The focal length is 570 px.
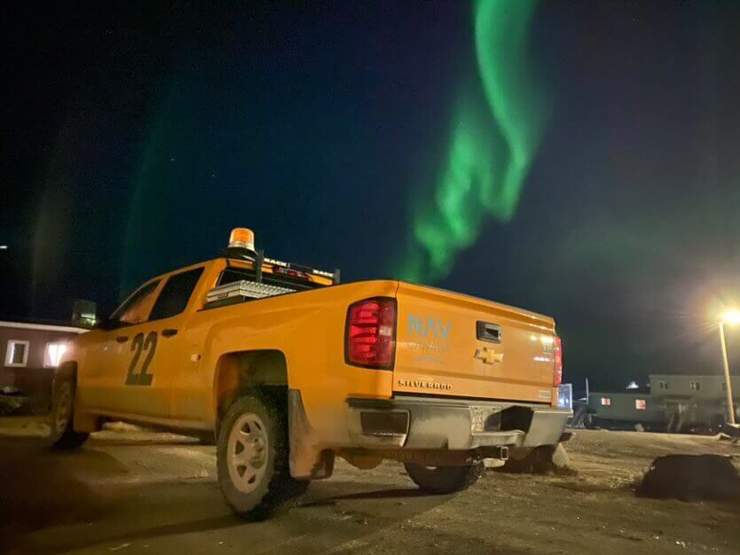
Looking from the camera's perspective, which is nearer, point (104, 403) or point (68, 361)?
point (104, 403)

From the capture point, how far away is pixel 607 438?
13.3 metres

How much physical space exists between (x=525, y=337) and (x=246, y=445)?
2343 millimetres

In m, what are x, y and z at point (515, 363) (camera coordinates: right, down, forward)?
(1.14, 0.67, 4.43)

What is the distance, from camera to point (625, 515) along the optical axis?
475cm

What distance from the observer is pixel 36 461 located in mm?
6480

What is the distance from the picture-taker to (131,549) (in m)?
3.43

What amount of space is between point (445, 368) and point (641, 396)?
200 ft

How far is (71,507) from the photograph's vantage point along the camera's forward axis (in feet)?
14.5

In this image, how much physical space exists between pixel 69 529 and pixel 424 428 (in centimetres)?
250

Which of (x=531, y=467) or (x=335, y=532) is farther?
(x=531, y=467)

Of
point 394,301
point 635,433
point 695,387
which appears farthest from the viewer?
point 695,387

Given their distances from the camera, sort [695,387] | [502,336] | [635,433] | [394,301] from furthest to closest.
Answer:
1. [695,387]
2. [635,433]
3. [502,336]
4. [394,301]

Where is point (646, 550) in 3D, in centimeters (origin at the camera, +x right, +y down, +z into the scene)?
(181, 179, 373)

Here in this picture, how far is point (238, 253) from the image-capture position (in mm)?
6258

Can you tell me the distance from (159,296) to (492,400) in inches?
147

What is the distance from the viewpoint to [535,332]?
475cm

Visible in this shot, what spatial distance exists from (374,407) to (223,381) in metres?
1.82

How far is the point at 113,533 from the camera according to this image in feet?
12.3

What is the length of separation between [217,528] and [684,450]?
33.0ft

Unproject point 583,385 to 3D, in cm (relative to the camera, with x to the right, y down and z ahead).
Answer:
(2547, 1287, 6781)

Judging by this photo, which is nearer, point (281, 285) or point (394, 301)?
point (394, 301)

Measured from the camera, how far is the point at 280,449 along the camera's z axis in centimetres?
392
